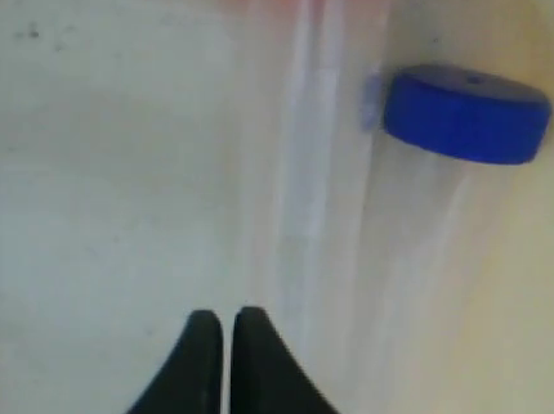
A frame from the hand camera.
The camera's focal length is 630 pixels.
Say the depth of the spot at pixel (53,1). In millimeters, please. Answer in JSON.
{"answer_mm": 135}
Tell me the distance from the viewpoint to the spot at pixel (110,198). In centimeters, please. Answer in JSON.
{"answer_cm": 15.4}
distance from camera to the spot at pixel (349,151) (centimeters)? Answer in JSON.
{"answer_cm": 15.8}
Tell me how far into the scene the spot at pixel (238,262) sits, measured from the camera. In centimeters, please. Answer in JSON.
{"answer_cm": 16.6}
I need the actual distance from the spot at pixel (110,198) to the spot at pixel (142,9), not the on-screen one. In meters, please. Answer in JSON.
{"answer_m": 0.046}
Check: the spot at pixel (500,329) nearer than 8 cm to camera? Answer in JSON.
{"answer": false}
